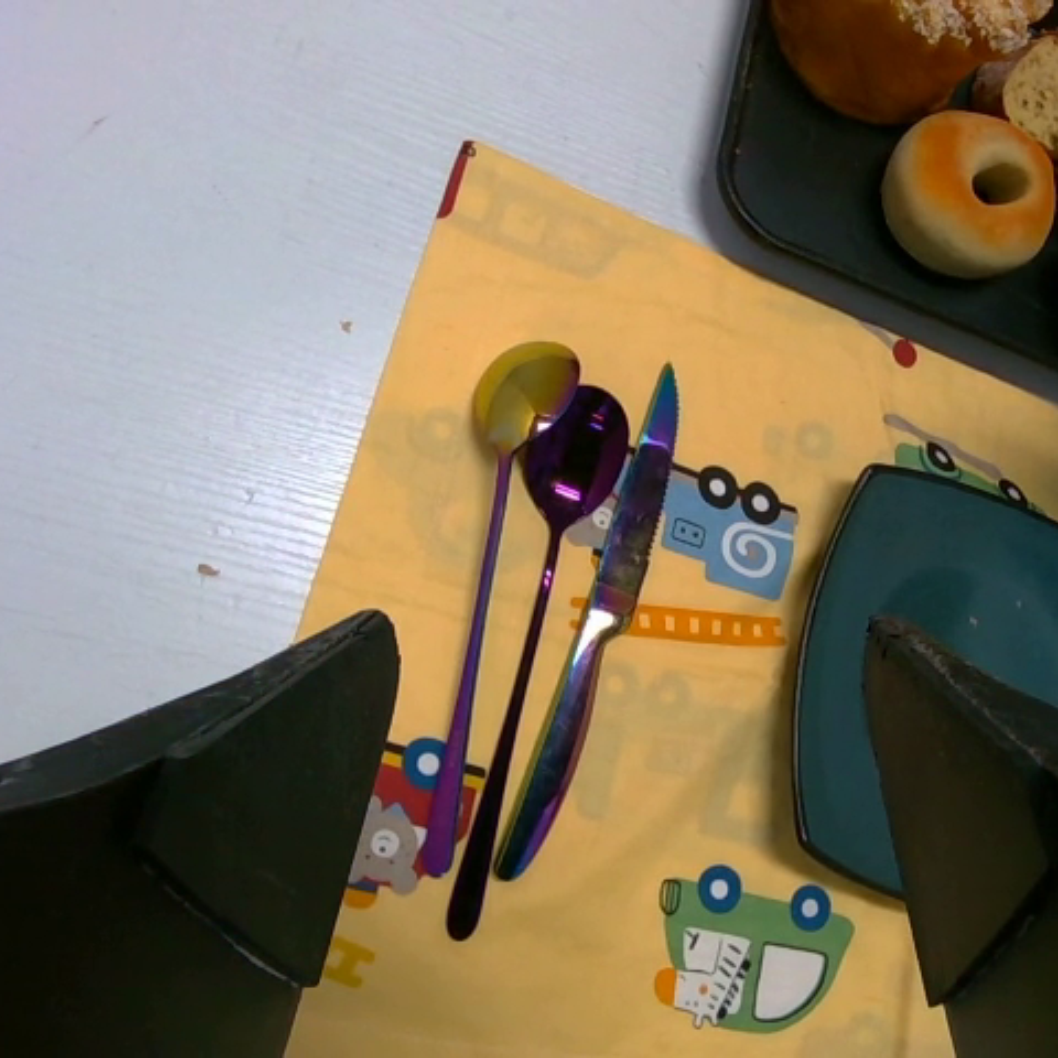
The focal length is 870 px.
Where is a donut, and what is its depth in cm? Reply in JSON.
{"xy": [968, 192], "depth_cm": 41.2}
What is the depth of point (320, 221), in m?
0.333
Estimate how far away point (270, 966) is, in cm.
10.2
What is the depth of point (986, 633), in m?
0.402
